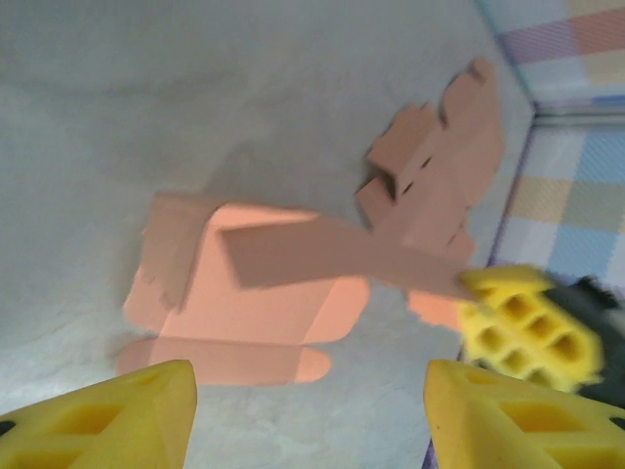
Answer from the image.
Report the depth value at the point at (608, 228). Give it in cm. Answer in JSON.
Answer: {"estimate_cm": 65.6}
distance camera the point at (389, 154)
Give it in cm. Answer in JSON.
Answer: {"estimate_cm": 41.5}
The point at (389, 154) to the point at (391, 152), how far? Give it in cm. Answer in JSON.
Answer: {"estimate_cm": 0.4}
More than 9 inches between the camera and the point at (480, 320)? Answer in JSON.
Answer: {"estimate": false}
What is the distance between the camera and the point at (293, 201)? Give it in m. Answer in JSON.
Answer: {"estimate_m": 0.361}
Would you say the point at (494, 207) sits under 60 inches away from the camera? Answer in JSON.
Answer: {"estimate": true}
